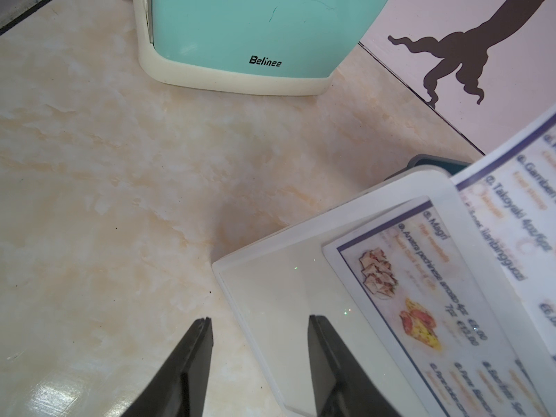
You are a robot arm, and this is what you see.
**To point the jaws dead-on at the curled menu at 523,190, how much should they move horizontally and vertically in the tool frame? Reply in plain English.**
It needs 10.4 cm right and 5.0 cm up.

**I need the approach-axis distance from the fingertips to the curled menu at 523,190. Reply in plain English.**
Something like 2.1 cm.

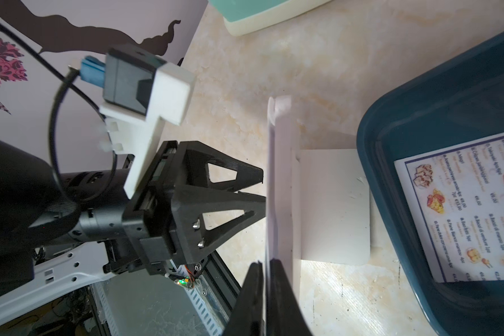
**To point the jaws dead-on at the dark teal plastic tub at 479,97, how much should they move horizontally and vertically in the tool frame? Reply in plain English.**
It needs 24.1 cm right and 5.4 cm up.

**I need the approach-axis distance from the fingertips to the dark teal plastic tub at 479,97. Reply in plain English.**
Something like 16.4 cm.

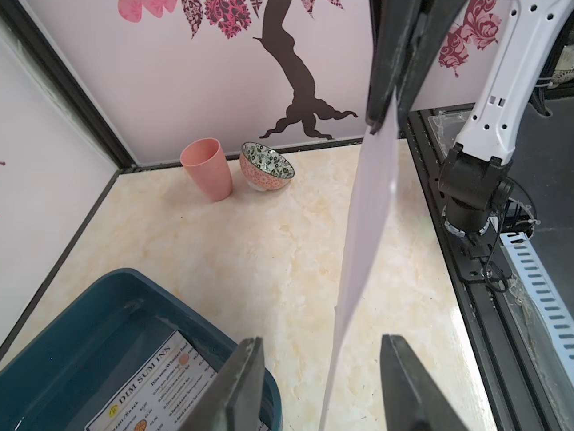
**To point the jaws dead-on at the menu at 144,413, how much should they move horizontally and vertically in the tool frame? Reply in plain English.**
It needs 22.2 cm left and 32.6 cm down.

**I need the approach-axis distance from the fingertips to the menu at 144,413. Reply in plain English.**
Something like 15.8 cm.

